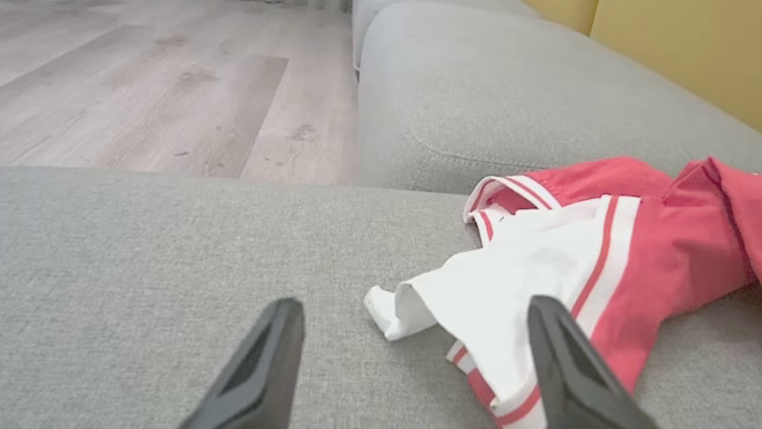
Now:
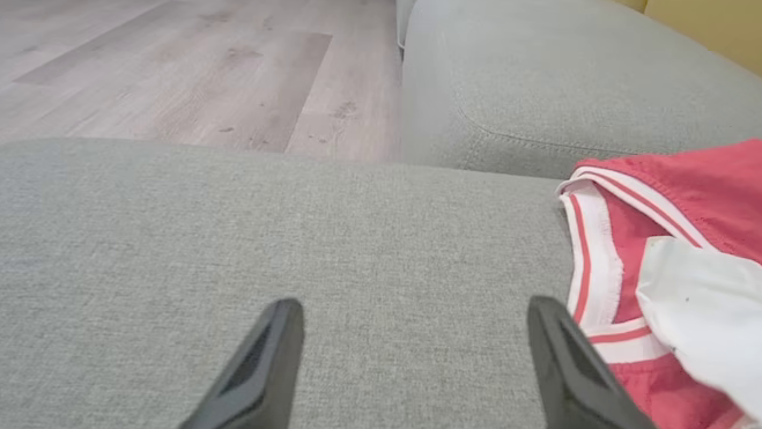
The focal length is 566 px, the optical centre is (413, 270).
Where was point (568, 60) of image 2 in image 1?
[512, 82]
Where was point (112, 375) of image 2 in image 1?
[46, 399]
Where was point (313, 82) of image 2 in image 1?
[270, 105]
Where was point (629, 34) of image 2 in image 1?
[573, 56]
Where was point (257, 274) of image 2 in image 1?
[194, 297]
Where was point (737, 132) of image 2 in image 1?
[671, 148]
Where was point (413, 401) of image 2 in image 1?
[342, 413]
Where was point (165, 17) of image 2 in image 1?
[119, 42]
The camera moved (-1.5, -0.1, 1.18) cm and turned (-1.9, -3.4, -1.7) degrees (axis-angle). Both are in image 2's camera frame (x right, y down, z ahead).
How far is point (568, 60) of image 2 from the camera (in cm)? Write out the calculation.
Same point in image 1: (512, 82)
Lens distortion: small
Without the rotation = (512, 82) rotated by (1.9, 3.4, 1.7) degrees = (554, 62)
Disparity in x = 554 - 568 = -14 px
Pixels from centre = 554 - 413 = 141 px
Depth = (focal length * move right - pixels from centre * move ahead) / disparity = (566 * (-1.5) - 141 * 1.18) / (-14) = (-849 - 166.38) / (-14) = -1015.38 / (-14) = 72.5 cm
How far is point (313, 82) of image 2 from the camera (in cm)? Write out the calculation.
Same point in image 1: (270, 105)
Lens distortion: small
Without the rotation = (270, 105) rotated by (1.9, 3.4, 1.7) degrees = (309, 83)
Disparity in x = 309 - 313 = -4 px, too small to triangulate
Depth: about 168.6 cm
